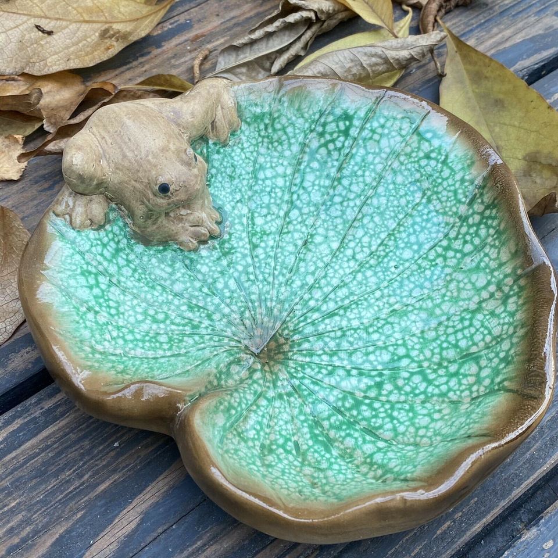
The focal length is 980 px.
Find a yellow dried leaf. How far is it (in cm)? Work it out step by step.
Location: (364, 41)
Edge pixels: (295, 67), (408, 35)
Size in the image = sqrt((408 - 295)^2 + (67 - 35)^2) = 117 px
Actual size: about 5.6 cm
Distance from the camera = focal length * actual size / size in the image = 980 * 5.6 / 117 = 46.9 cm
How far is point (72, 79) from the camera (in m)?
0.465
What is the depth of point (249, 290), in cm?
40.7
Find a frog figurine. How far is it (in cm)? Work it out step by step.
Location: (149, 165)
Edge pixels: (65, 217), (236, 107)
Size in the image = sqrt((236 - 65)^2 + (217 - 107)^2) = 203 px
Actual size: about 8.0 cm
Distance from the camera = focal length * actual size / size in the image = 980 * 8.0 / 203 = 38.6 cm
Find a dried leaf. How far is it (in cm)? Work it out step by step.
Location: (372, 58)
Edge pixels: (289, 72), (444, 38)
Size in the image = sqrt((444 - 289)^2 + (72 - 38)^2) = 159 px
Actual size: about 7.3 cm
Distance from the camera = focal length * actual size / size in the image = 980 * 7.3 / 159 = 45.0 cm
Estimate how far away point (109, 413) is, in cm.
35.8
